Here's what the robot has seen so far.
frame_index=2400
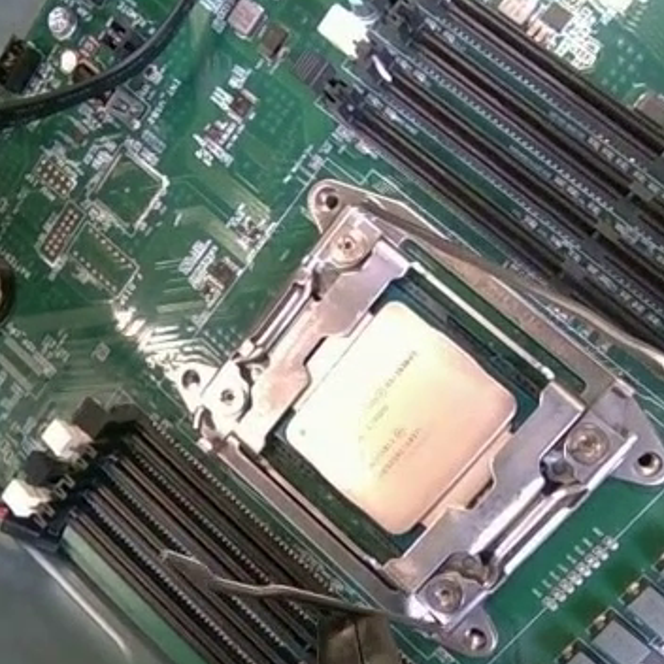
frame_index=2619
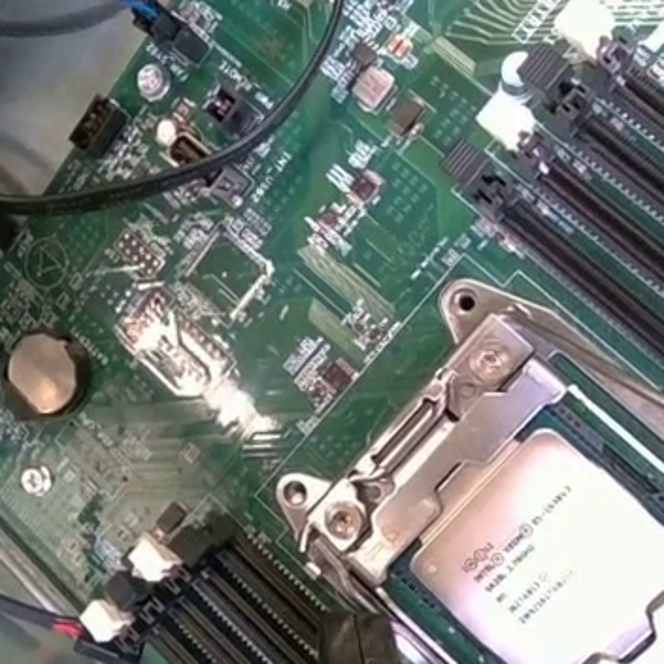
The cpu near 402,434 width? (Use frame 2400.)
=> 4.2 centimeters
